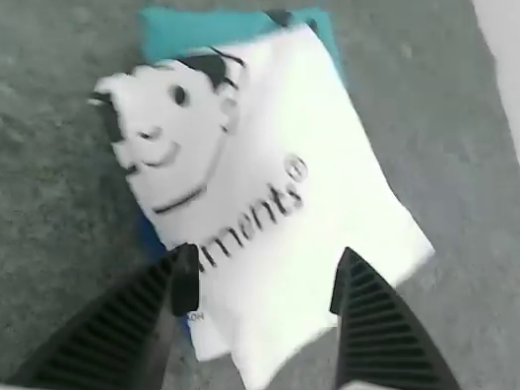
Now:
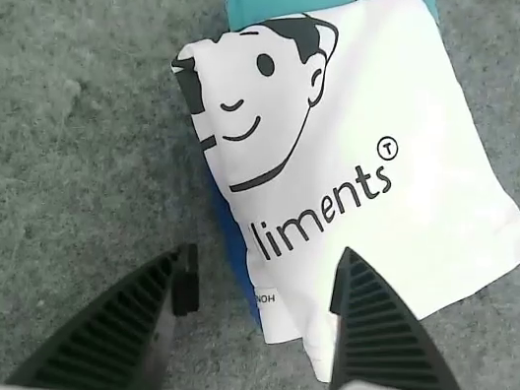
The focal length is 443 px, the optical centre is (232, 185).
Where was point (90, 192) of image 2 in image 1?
[14, 224]
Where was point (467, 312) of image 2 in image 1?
hidden
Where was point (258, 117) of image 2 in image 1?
[176, 144]
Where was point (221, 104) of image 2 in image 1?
[139, 133]
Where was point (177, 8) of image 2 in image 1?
[94, 45]
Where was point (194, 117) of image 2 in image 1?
[114, 146]
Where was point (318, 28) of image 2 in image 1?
[226, 61]
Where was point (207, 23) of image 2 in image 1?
[122, 59]
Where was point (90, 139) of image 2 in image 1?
[13, 171]
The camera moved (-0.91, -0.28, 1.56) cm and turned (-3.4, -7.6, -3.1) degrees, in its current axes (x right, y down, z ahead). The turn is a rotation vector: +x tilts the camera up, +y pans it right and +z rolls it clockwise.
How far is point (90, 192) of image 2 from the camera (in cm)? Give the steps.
Same point in image 1: (14, 224)
Lens distortion: small
With the camera's turn undone = (14, 224) rotated by (3.4, 7.6, 3.1) degrees = (82, 187)
Disparity in x = 82 - 90 = -8 px, too small to triangulate
Depth: about 23.6 cm
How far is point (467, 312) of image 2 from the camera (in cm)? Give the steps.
Same point in image 1: hidden, so can't triangulate
Depth: about 30.2 cm
